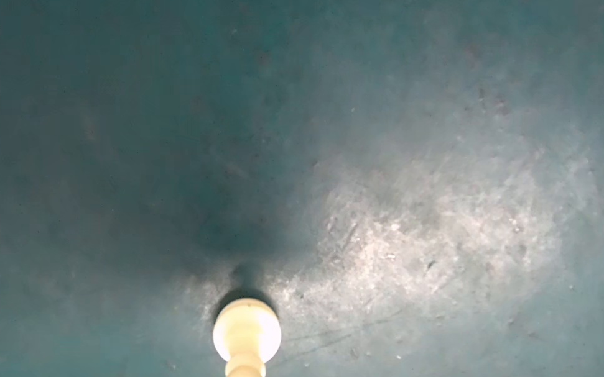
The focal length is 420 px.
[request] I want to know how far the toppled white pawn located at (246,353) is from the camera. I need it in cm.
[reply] 11.4 cm
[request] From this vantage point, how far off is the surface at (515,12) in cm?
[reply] 11.4 cm
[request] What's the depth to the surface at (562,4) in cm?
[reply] 11.5 cm
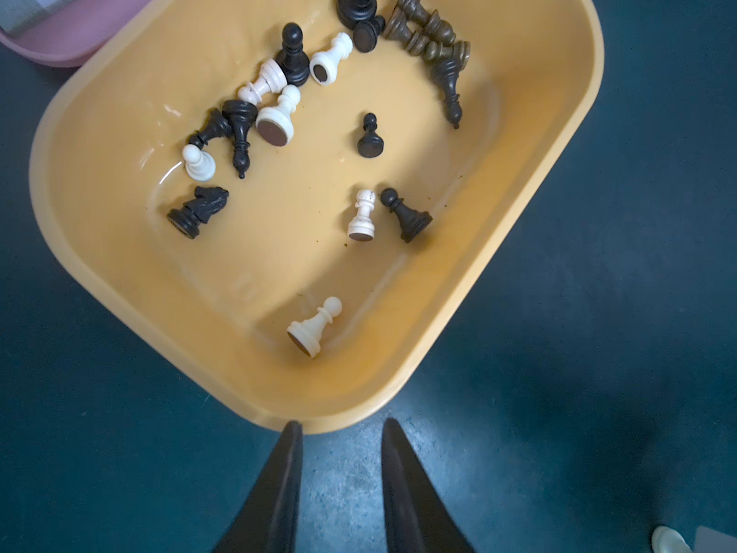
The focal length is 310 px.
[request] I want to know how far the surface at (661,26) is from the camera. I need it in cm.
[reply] 25.4 cm
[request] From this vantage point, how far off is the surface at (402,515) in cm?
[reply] 7.0 cm
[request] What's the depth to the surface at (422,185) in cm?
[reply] 19.7 cm
